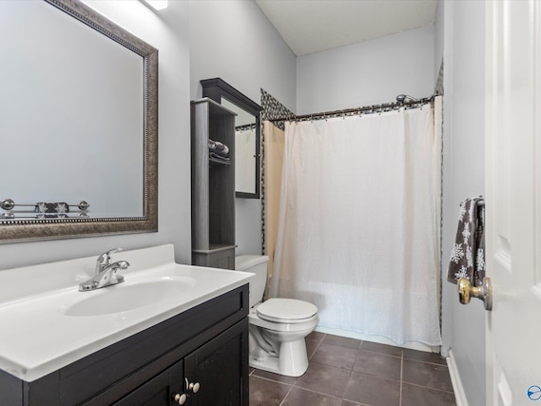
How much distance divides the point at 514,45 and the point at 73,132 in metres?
1.33

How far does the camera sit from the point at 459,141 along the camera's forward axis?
1658mm

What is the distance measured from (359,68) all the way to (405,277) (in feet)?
7.15

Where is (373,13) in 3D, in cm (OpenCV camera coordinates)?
(94, -172, 263)

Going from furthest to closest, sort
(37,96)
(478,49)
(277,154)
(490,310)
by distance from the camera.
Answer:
1. (277,154)
2. (478,49)
3. (37,96)
4. (490,310)

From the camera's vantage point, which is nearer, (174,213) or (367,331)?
(174,213)

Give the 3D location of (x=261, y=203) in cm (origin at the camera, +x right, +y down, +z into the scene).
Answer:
(-7, 1, 270)

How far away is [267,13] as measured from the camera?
8.88ft

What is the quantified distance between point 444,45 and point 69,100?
7.61ft

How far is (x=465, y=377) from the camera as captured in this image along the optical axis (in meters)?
1.50

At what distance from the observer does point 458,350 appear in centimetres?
170

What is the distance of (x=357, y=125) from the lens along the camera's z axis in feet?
7.92

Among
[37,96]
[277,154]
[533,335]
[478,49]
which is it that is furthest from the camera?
[277,154]

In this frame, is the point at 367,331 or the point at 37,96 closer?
the point at 37,96

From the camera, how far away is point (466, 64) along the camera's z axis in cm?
148

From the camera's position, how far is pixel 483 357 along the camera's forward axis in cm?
111

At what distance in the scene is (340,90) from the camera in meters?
3.18

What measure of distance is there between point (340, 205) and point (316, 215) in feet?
0.79

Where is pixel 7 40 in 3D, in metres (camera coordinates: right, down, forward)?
(-0.83, -0.52, 0.96)

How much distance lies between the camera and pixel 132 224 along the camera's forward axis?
133 cm

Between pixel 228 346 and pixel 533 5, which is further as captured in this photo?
pixel 228 346

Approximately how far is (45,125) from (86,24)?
0.46 metres

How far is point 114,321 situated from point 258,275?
149 cm
